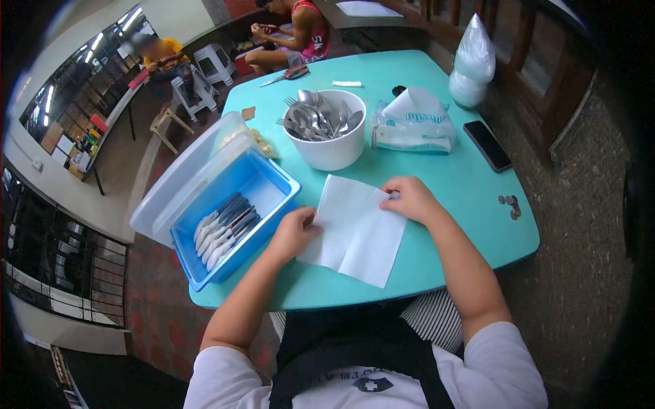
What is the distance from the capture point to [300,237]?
377 millimetres

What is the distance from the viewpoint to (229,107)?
28.15 inches

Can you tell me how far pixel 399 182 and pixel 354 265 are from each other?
0.582 ft

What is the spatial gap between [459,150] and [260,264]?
527 millimetres

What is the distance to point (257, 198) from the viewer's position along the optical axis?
50.4 centimetres

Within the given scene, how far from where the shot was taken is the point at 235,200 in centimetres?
50.5

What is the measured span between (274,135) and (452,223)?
1.738 feet

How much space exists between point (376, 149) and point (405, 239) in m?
0.234

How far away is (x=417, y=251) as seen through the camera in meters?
0.375

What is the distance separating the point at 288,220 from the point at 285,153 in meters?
0.261

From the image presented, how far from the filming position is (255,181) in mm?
522

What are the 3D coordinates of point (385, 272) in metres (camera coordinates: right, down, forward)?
(0.120, 0.116, 0.366)

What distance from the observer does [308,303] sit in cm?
37.6

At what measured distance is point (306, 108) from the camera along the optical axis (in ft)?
1.427

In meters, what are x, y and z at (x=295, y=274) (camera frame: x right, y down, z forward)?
(-0.049, 0.126, 0.400)

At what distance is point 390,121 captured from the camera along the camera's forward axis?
40.0 cm

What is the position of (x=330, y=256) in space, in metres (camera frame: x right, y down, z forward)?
(0.020, 0.089, 0.400)
